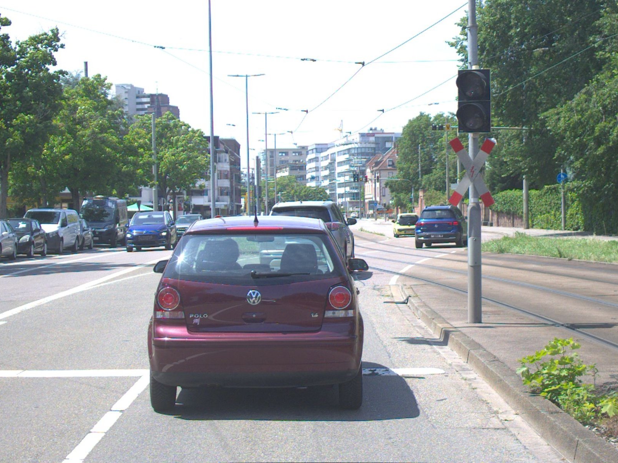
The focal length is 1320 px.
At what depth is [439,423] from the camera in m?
9.64

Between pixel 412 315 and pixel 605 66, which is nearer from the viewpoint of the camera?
pixel 412 315

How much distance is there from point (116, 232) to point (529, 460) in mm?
60540

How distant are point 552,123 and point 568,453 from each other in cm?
5645

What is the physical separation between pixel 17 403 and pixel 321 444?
2.98 metres

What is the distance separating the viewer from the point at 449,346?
1475cm

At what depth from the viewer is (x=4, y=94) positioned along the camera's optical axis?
5777 cm

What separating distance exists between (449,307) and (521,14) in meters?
42.4

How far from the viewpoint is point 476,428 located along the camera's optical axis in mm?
9434

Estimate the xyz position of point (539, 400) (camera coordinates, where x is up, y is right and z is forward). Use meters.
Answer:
(-1.25, 1.72, 9.85)

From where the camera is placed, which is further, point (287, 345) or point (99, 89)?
point (99, 89)

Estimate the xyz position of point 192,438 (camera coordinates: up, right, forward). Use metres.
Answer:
(-1.40, -0.80, 9.03)

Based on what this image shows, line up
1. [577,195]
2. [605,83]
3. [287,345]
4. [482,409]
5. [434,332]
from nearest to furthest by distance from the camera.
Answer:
[287,345] → [482,409] → [434,332] → [605,83] → [577,195]

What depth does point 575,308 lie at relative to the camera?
18368mm

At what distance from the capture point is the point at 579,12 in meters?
58.3

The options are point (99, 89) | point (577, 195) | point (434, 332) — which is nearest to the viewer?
point (434, 332)

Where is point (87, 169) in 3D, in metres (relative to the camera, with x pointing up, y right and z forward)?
(3.57, -12.87, 76.82)

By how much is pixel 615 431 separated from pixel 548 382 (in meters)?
1.40

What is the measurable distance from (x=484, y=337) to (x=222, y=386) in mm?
5766

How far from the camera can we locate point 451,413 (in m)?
9.96

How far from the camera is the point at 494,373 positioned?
11.6 meters

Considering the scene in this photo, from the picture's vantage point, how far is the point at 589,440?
26.5 ft

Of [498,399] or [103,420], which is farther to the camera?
[498,399]
